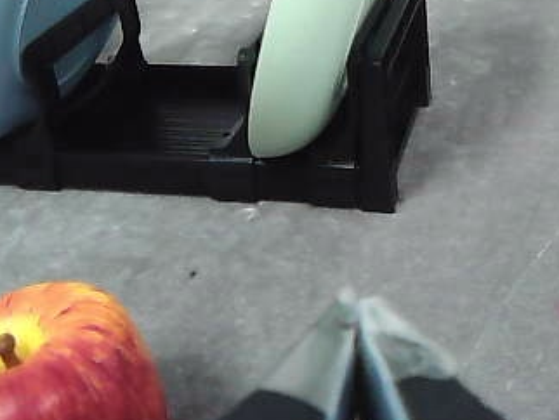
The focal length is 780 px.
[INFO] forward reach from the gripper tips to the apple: 5.6 centimeters
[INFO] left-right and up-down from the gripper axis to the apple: 8.5 centimeters left, 5.5 centimeters down
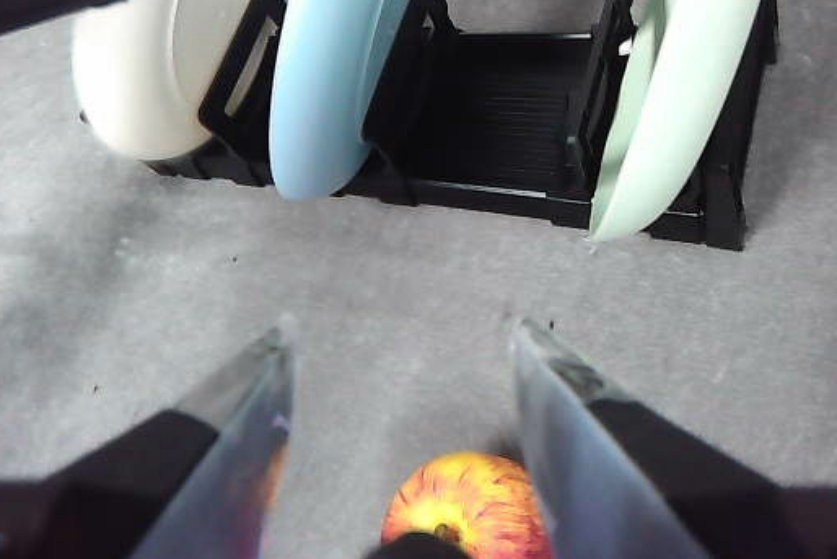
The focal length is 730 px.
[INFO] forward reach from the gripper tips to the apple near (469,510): 10.3 centimeters
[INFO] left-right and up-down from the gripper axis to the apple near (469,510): 2.4 centimeters right, 13.9 centimeters down
